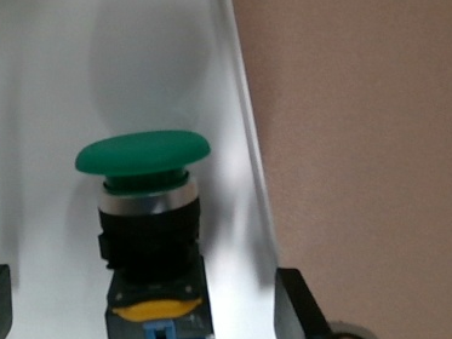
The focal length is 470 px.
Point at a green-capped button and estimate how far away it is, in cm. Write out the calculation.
Pixel: (136, 162)
Edge pixels: (75, 167), (203, 157)
Apparent size = √((203 - 75)² + (167 - 157)²) = 128 px
Physical size ≈ 3.7 cm
Depth = focal length × physical size / apparent size = 470 × 3.7 / 128 = 13.6 cm
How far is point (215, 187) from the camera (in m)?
0.161
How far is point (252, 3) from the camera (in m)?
0.227
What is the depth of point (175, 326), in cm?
12.9
